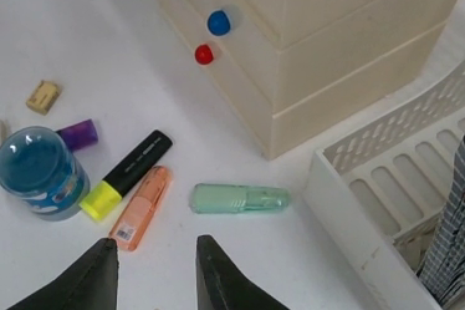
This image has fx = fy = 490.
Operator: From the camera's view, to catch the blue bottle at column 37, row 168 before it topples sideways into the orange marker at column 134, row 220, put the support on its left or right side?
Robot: right
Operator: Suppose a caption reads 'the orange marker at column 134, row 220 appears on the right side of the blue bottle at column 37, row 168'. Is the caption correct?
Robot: yes
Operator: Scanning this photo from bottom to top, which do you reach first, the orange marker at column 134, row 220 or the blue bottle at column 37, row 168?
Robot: the orange marker
